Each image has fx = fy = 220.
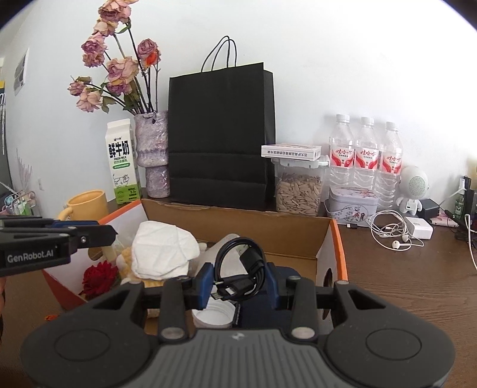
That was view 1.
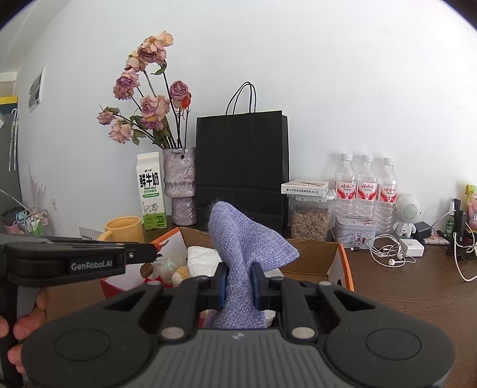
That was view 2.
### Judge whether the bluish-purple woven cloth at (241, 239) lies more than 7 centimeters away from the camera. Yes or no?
yes

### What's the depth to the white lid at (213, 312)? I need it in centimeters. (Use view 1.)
about 18.4 centimeters

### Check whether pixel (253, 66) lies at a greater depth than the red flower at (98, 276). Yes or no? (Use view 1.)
yes

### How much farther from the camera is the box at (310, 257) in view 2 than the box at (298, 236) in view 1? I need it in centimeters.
7.5 centimeters

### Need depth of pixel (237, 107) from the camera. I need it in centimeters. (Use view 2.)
about 61.6 centimeters

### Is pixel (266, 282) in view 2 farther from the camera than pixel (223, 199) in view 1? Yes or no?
no

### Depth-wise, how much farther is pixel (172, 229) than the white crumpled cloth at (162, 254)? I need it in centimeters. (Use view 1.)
about 4.4 centimeters

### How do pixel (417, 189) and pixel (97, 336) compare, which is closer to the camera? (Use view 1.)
pixel (97, 336)

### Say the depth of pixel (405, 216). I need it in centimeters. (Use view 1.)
about 38.5 centimeters

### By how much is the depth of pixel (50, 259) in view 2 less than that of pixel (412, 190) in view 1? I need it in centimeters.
32.2 centimeters

